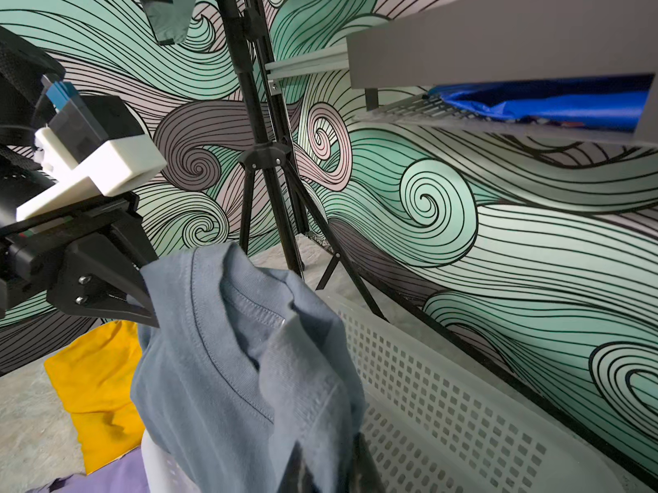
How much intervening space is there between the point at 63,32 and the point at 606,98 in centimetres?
69.4

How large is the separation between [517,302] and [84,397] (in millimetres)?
646

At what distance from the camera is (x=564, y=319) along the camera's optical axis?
1.116 ft

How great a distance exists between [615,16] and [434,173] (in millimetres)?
283

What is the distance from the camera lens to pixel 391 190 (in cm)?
49.3

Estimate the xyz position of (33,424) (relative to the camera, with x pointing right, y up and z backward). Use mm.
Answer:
(-440, -247, -398)

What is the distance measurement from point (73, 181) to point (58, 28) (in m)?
0.485

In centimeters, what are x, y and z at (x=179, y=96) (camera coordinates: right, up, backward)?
(-30.1, 28.1, -54.5)

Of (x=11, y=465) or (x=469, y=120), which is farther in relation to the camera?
(x=11, y=465)

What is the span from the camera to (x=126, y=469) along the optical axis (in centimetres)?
30.2

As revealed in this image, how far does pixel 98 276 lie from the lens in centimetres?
18.5

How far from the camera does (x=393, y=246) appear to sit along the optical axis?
54.7 cm

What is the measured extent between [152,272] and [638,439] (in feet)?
1.720

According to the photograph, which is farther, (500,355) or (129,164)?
(500,355)

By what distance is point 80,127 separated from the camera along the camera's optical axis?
0.494ft

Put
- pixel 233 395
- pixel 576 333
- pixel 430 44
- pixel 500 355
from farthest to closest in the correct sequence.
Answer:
1. pixel 500 355
2. pixel 576 333
3. pixel 430 44
4. pixel 233 395

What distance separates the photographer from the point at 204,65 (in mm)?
543

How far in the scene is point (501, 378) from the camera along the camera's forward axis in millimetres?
429

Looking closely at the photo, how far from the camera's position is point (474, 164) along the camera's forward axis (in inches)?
14.03

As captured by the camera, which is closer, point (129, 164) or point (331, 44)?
point (129, 164)

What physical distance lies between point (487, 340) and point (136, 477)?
19.46 inches

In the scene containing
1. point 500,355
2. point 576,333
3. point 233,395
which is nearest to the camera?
point 233,395

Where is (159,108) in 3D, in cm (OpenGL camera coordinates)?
(-33.7, 25.7, -53.9)
